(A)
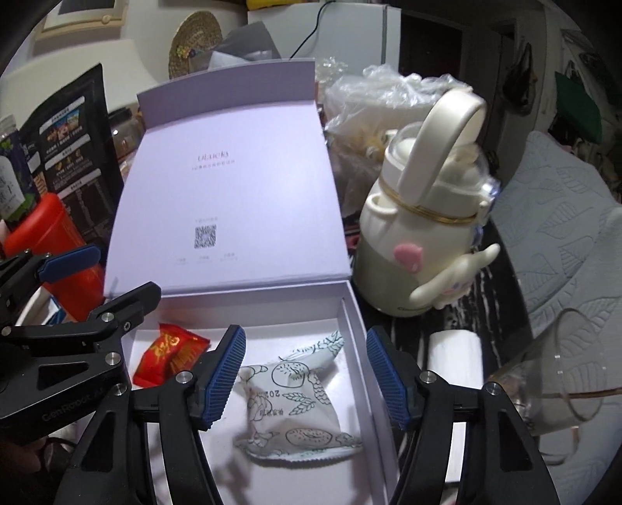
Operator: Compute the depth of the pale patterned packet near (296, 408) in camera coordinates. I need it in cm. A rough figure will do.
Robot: 12
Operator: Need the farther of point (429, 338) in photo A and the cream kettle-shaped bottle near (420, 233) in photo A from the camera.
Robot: point (429, 338) in photo A
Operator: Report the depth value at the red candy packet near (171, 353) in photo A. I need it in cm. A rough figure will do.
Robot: 16
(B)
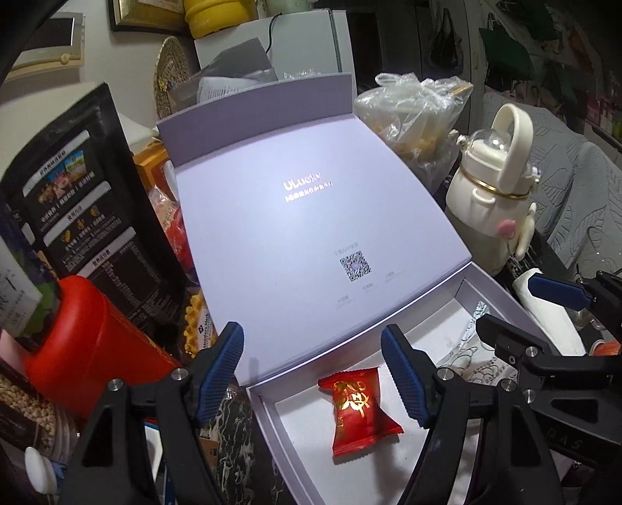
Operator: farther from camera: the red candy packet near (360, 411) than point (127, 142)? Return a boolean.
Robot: false
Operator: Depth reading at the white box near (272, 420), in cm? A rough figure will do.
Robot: 15
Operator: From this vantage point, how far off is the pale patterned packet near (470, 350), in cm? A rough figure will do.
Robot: 14
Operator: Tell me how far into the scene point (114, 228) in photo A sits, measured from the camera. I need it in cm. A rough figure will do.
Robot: 18
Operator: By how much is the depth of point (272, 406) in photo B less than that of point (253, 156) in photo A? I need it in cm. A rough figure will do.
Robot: 4
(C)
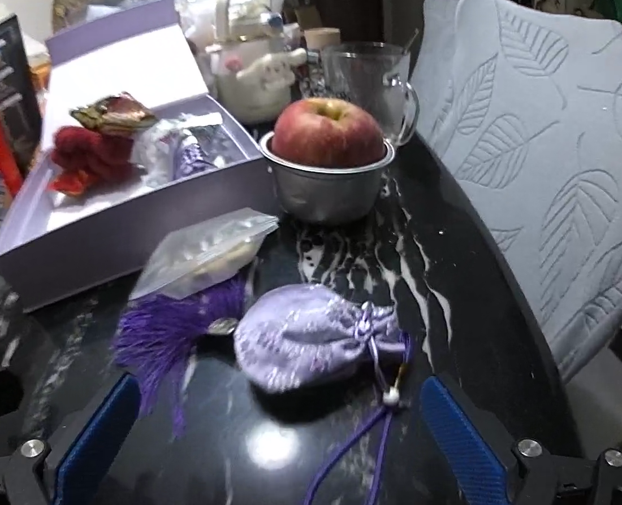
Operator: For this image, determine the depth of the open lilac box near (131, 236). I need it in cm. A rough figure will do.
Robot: 22
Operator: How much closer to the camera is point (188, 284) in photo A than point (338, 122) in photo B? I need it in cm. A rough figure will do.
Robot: 7
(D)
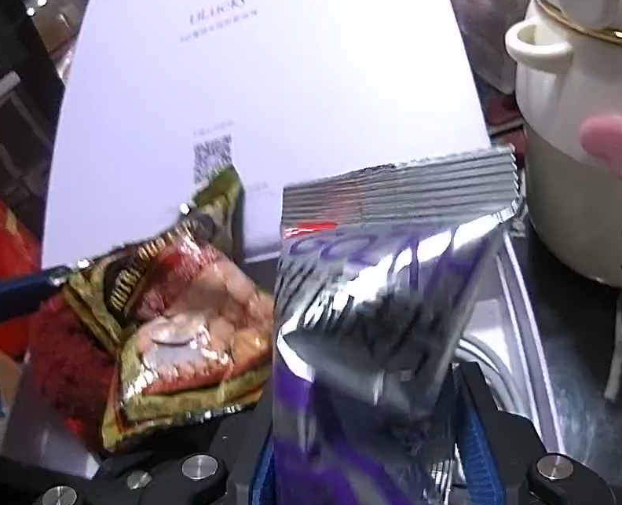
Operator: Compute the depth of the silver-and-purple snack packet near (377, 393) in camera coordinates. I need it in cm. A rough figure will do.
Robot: 9
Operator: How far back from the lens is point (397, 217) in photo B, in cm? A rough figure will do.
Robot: 20
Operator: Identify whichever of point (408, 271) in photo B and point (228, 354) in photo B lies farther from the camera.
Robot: point (408, 271) in photo B
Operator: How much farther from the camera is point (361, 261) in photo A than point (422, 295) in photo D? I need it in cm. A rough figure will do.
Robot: 11
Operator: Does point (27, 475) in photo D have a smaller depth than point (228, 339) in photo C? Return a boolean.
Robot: true
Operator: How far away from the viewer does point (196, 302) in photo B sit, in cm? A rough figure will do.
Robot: 21
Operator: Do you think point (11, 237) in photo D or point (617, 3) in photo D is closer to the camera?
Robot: point (617, 3) in photo D
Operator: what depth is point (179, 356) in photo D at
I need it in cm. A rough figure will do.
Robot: 14
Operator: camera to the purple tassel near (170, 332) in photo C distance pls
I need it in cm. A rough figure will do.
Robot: 19
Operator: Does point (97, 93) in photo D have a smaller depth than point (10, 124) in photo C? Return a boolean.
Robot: true
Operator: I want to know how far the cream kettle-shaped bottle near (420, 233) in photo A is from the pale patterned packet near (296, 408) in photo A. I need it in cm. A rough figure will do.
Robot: 13
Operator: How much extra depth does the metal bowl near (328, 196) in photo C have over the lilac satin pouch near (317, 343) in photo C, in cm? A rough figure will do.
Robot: 8
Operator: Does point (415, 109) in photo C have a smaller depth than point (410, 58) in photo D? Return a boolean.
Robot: false
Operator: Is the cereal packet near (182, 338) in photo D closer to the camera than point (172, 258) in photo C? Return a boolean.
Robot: true
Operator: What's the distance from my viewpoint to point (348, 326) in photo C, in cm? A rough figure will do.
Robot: 16
